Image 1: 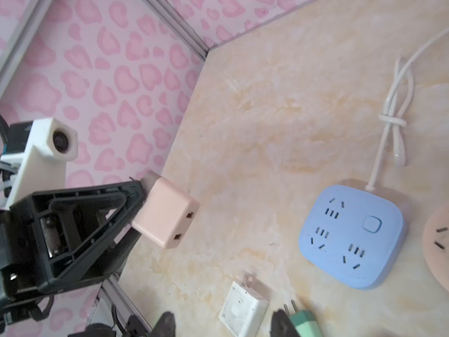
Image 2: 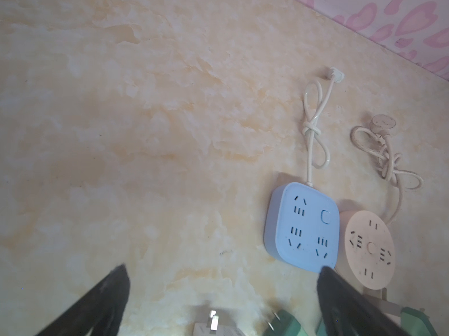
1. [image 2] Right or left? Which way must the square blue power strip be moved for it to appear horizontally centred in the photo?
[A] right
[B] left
[B]
